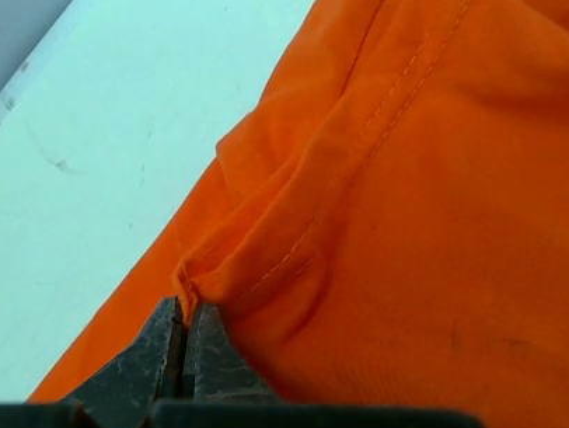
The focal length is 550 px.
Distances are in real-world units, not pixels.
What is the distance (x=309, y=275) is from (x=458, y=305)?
0.133 feet

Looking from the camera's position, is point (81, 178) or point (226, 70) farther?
point (81, 178)

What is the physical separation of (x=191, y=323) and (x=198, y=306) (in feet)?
0.045

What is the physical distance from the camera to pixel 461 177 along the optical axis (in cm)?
15.7

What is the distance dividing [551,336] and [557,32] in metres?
0.079

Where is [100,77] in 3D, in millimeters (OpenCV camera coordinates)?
(-93, -69, 272)

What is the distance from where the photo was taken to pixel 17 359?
9.15 inches

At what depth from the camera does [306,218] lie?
0.534ft

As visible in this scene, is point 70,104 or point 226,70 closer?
point 226,70

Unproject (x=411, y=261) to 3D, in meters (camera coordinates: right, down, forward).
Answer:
(0.034, 0.013, 0.155)

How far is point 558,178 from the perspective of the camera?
0.492ft

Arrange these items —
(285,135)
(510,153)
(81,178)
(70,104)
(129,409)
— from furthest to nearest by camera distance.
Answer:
(70,104) → (81,178) → (285,135) → (510,153) → (129,409)

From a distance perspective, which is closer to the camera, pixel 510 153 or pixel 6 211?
pixel 510 153

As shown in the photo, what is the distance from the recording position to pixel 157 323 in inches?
4.75

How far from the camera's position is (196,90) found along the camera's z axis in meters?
0.237

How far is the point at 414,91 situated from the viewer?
0.171 metres

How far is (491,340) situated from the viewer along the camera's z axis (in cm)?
14.1

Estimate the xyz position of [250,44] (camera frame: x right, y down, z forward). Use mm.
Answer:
(-15, -70, 232)

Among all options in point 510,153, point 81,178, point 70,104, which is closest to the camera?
point 510,153

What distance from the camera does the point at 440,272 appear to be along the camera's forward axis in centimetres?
15.1

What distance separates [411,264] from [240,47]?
4.98 inches

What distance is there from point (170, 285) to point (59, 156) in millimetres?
115

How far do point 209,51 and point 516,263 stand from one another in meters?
0.156
